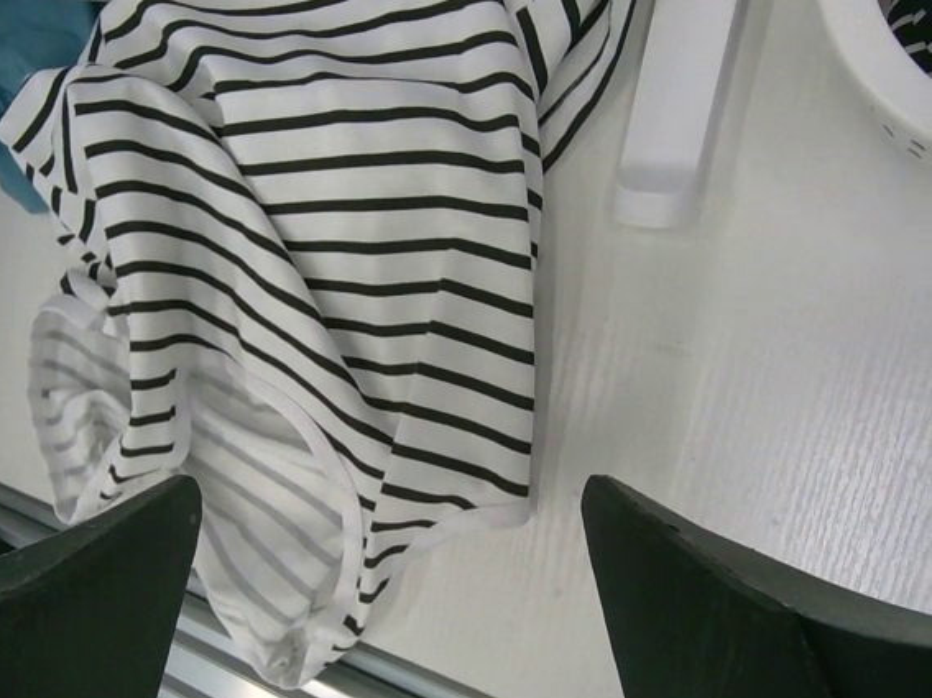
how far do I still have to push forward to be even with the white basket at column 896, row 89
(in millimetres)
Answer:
82 mm.
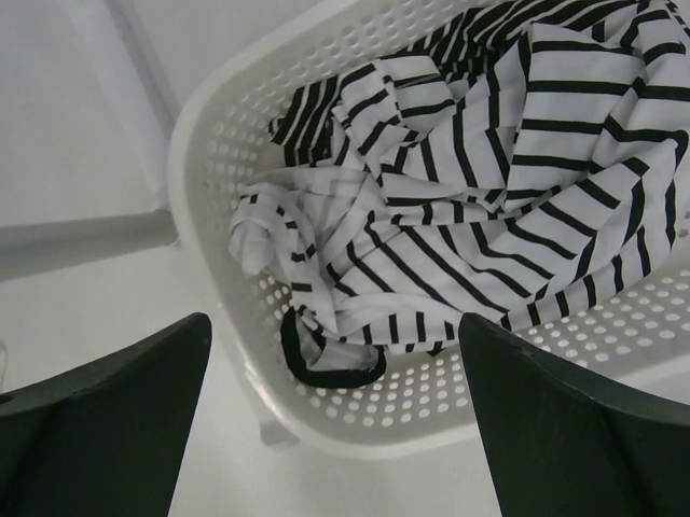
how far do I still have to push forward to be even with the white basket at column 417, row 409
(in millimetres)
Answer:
16 mm.
